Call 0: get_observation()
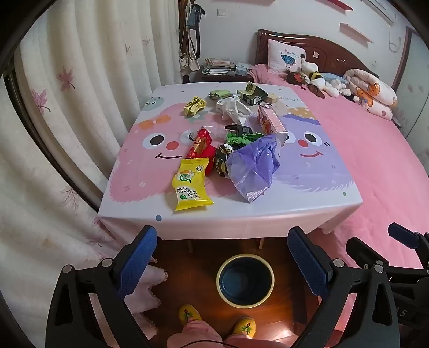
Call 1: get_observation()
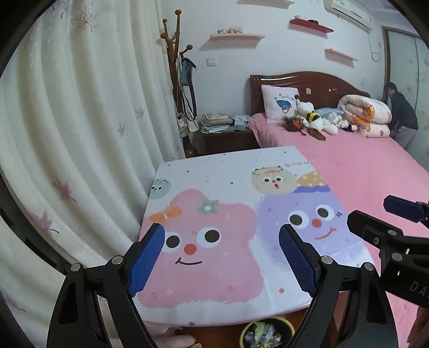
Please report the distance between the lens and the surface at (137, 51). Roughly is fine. Roughly 25 in
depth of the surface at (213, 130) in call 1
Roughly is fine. Roughly 63 in
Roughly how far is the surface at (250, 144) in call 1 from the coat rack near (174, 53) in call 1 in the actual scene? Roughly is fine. Roughly 49 in
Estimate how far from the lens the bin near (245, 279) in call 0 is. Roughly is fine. Roughly 26 in
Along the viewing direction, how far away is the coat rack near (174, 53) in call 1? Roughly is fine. Roughly 48 in
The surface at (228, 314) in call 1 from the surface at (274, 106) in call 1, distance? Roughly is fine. Roughly 70 in
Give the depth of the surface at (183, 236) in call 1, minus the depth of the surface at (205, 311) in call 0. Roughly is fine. -4 in
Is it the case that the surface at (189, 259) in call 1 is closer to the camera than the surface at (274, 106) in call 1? Yes
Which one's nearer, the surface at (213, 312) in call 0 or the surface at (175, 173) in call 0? The surface at (175, 173) in call 0
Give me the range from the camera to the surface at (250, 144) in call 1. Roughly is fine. Roughly 65 in
